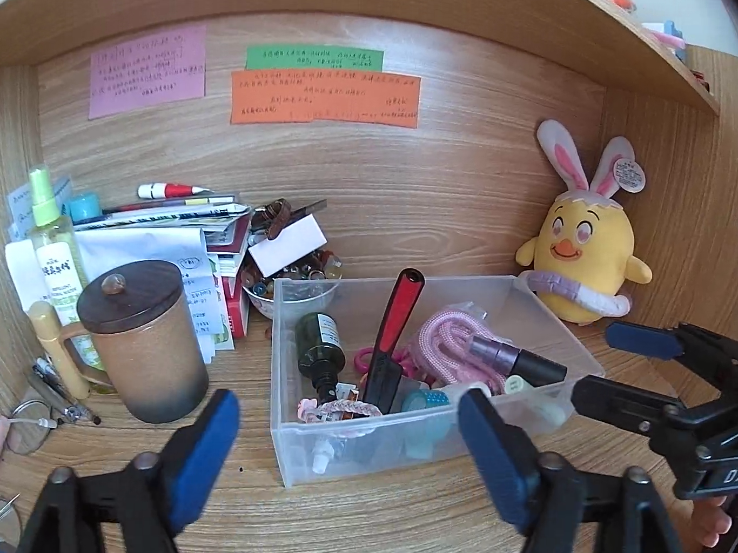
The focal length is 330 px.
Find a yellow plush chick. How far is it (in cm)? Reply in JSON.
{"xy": [585, 260], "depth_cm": 32.7}
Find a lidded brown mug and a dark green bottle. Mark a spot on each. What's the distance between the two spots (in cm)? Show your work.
Lidded brown mug: at (145, 346), depth ≈ 19.7 cm
Dark green bottle: at (320, 346), depth ≈ 27.3 cm
Offset across the image ≈ 11.7 cm
Depth offset = 27.3 - 19.7 = 7.6 cm
Distance = √(offset across the image² + depth offset²) = √(11.7² + 7.6²) = 14.0 cm
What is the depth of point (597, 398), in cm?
11.0
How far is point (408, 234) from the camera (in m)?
0.42
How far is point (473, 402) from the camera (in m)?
0.09
